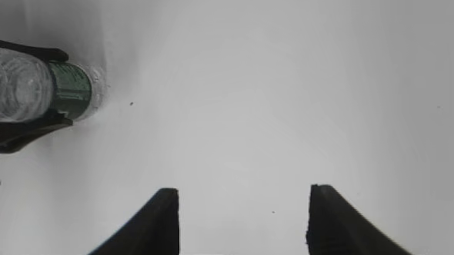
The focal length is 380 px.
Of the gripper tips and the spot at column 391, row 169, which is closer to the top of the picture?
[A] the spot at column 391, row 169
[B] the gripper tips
A
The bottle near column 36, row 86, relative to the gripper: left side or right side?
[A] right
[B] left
B
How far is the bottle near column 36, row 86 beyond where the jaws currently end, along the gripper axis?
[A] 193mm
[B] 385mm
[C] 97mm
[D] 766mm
A
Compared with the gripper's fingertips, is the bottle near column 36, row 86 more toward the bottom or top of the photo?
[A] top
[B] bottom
A
